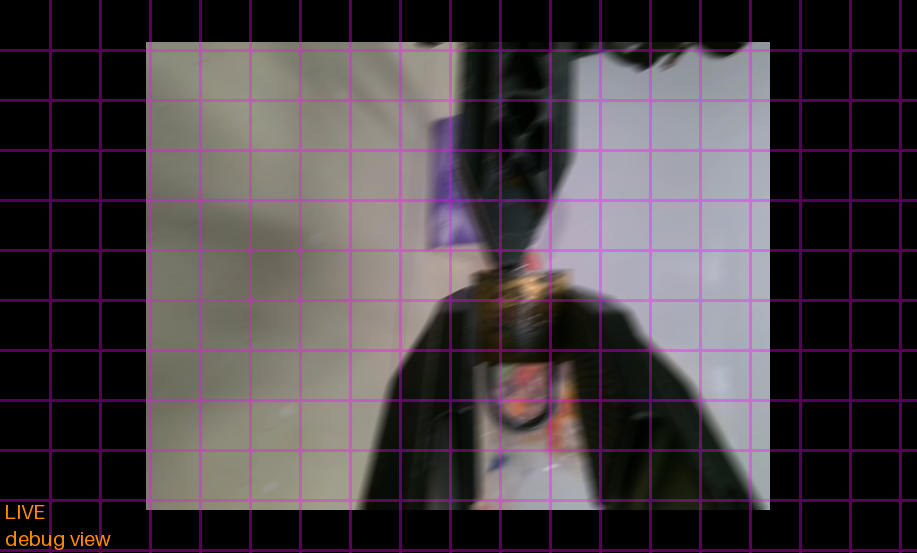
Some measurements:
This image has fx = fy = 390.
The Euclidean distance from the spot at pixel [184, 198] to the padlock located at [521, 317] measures 14.2 cm.
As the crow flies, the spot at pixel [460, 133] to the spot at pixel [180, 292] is 12.7 cm.
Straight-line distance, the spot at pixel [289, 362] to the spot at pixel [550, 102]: 17.6 cm.
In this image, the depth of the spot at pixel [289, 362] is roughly 19.9 cm.
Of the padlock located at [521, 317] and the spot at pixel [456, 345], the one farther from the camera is the padlock located at [521, 317].
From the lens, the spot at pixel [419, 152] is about 36.9 cm away.
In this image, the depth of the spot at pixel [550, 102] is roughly 9.0 cm.
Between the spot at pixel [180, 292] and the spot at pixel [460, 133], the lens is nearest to the spot at pixel [460, 133].
